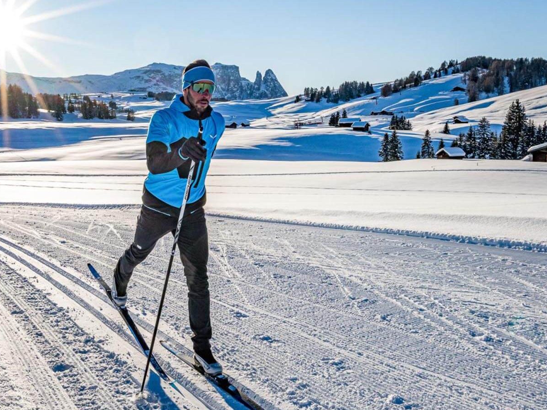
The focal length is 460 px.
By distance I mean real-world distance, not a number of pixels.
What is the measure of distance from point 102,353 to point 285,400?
1505 mm

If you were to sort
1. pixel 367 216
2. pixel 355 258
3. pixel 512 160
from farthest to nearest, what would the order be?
pixel 512 160 > pixel 367 216 > pixel 355 258

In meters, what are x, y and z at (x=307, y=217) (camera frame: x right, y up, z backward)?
(0.70, -0.27, -9.76)

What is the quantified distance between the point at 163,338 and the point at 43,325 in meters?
1.09

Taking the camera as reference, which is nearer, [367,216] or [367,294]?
[367,294]

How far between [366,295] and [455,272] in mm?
1423

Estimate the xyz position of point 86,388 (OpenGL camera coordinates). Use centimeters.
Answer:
(-126, -123, -298)

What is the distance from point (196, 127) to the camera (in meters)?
3.16

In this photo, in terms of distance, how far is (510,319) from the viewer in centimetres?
418

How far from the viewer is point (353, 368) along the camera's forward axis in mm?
3346

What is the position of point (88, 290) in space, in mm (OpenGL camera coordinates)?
(-2058, -953, -4916)

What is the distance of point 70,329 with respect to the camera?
3.85 metres

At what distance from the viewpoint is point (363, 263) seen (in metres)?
6.01

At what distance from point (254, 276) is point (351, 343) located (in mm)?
2066

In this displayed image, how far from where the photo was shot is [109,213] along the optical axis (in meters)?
11.1

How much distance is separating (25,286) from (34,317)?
3.56 ft

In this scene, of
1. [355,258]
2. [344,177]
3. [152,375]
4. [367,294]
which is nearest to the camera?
[152,375]

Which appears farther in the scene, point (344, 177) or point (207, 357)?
point (344, 177)

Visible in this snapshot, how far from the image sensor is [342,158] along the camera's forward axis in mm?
55701

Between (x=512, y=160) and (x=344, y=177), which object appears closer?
(x=344, y=177)

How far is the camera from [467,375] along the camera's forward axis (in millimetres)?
3272

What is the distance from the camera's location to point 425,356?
139 inches

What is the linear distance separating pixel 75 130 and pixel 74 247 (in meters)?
76.9
